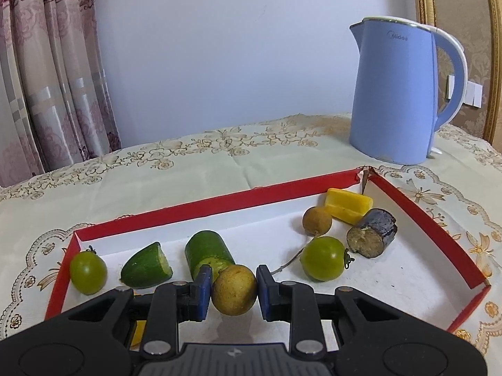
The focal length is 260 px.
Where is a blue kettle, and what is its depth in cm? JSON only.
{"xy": [396, 119], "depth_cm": 31.9}
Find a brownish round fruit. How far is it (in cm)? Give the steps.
Position in the image: (316, 221)
Edges: (302, 221), (332, 221)
Size in the image = 332 - 302 = 30 px
Actual size ≈ 2.7 cm
Depth = focal length * actual size / size in the image = 260 * 2.7 / 30 = 23.4 cm
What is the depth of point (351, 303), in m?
0.08
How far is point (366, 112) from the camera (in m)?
0.35
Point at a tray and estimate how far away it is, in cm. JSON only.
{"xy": [424, 274], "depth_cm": 17.5}
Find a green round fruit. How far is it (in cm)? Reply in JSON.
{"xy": [88, 268], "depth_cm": 18.4}
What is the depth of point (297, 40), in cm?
83.8
